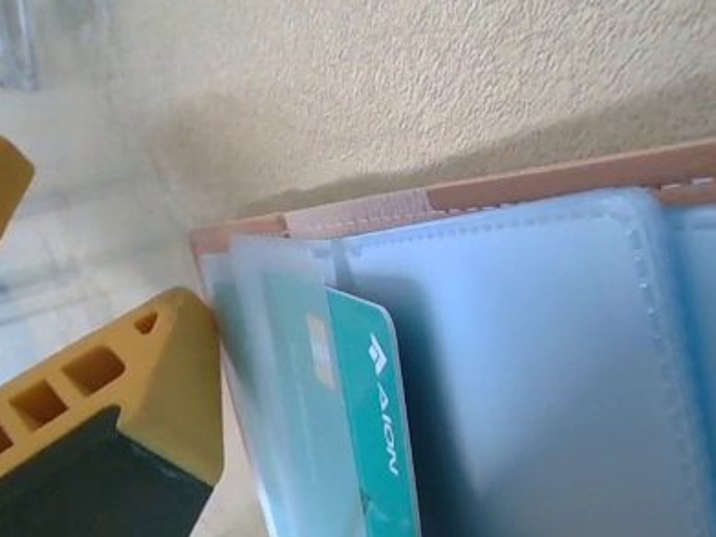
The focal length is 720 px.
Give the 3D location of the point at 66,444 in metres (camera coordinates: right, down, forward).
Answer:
(-0.051, 0.031, 0.130)

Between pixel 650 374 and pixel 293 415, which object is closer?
pixel 650 374

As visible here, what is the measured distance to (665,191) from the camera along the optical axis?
2.49 inches

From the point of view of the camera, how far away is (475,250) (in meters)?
0.08

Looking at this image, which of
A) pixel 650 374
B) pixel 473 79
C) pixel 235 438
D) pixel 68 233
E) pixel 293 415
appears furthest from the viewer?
pixel 68 233

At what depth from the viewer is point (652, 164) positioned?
0.211 ft

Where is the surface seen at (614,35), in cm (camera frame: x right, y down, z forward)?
(2.3, -2.1, 6.5)

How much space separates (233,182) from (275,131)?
0.03 m

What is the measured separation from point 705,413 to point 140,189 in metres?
0.18

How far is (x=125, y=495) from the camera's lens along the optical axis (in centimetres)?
13.9

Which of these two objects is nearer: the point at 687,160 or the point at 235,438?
the point at 687,160

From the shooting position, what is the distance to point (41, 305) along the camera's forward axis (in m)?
0.51

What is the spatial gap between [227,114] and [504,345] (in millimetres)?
87

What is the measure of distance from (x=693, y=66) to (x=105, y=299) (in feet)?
0.93

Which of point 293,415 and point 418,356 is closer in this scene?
point 418,356

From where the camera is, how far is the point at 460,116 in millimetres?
87

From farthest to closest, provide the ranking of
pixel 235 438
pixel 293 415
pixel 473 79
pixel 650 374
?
pixel 235 438 > pixel 293 415 > pixel 473 79 > pixel 650 374

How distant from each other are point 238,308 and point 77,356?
0.03 meters

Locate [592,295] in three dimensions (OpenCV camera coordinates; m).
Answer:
(0.021, 0.002, 0.064)

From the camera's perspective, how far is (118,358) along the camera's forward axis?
0.15 metres

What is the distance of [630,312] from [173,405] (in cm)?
10.6

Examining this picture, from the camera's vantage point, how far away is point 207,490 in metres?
0.15

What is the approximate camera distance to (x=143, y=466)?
5.50 inches
